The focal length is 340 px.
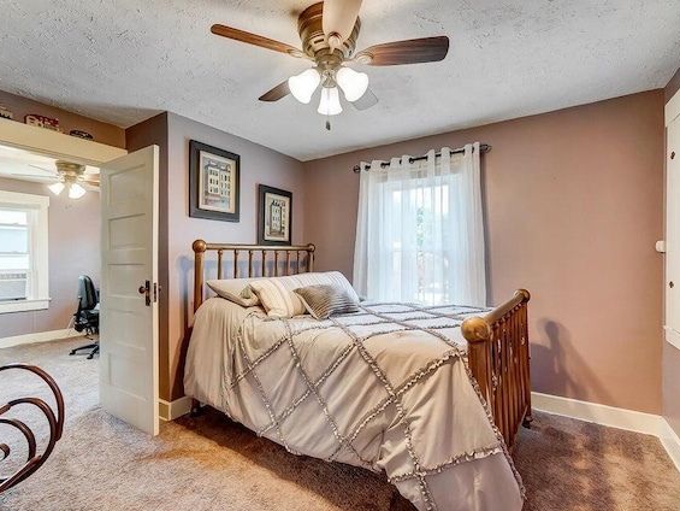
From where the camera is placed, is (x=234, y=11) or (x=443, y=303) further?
(x=443, y=303)

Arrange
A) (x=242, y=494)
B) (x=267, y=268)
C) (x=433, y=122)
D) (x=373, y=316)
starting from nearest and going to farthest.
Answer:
(x=242, y=494), (x=373, y=316), (x=433, y=122), (x=267, y=268)

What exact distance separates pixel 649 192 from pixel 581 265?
0.61 m

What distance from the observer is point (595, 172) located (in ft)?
8.21

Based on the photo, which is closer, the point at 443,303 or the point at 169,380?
the point at 169,380

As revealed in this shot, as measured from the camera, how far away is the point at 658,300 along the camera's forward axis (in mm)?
2319

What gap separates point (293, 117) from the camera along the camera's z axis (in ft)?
8.89

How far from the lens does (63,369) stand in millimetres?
3542

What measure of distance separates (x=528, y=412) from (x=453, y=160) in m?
1.99

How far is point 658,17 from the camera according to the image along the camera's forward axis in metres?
1.62

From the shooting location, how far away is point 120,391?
2.43 metres

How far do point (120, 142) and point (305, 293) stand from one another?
2025 mm

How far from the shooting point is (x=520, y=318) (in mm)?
2208

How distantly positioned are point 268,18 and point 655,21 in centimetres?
178

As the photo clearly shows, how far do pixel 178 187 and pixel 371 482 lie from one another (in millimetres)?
2344

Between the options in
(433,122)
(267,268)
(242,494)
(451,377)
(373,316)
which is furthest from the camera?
(267,268)

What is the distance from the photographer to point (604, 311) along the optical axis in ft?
8.14

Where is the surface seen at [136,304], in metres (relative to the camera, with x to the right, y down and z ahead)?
(-1.38, 0.33, 2.29)

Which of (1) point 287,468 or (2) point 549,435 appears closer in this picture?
(1) point 287,468

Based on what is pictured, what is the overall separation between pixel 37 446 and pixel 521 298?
126 inches

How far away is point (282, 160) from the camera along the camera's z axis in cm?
366

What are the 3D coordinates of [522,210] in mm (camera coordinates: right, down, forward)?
(1429, -354, 2752)

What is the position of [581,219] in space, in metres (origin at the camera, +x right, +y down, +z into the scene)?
(1.74, -0.26, 2.54)
